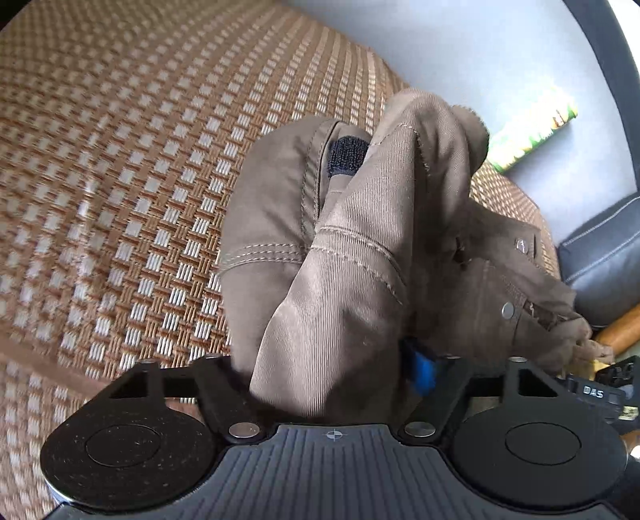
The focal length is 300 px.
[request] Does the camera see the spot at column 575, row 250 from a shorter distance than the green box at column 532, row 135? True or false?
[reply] false
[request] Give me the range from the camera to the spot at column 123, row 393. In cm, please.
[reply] 6.9
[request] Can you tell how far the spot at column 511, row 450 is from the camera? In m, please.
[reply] 0.045
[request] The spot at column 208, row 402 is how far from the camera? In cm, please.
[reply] 7.0
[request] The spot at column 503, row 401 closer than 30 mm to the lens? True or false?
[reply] false
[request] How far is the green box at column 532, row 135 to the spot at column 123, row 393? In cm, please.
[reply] 57.5
